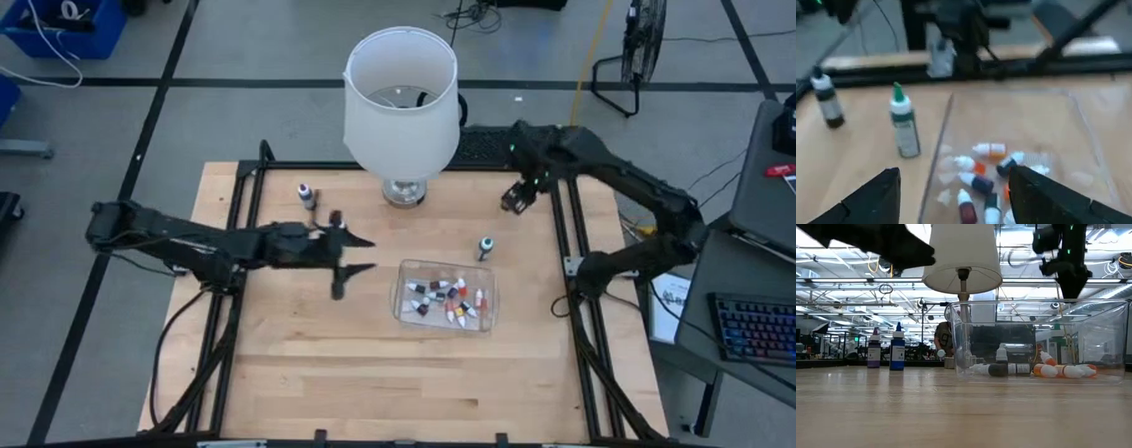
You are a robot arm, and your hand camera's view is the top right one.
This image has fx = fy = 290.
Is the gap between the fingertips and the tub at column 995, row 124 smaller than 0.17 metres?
nope
